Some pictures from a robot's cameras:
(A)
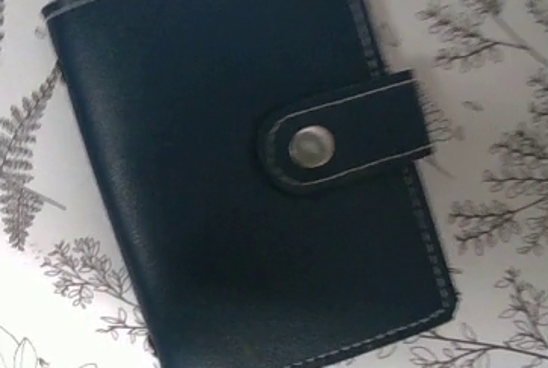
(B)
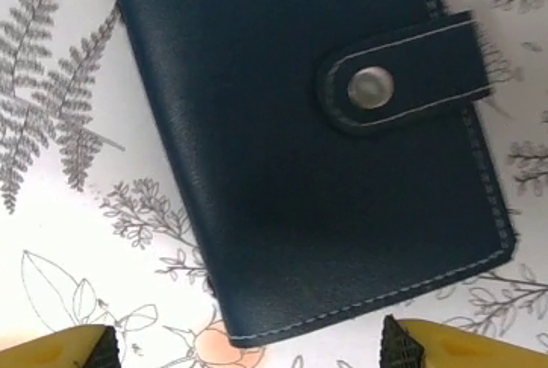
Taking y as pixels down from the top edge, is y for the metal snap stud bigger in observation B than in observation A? no
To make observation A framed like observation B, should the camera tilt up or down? down
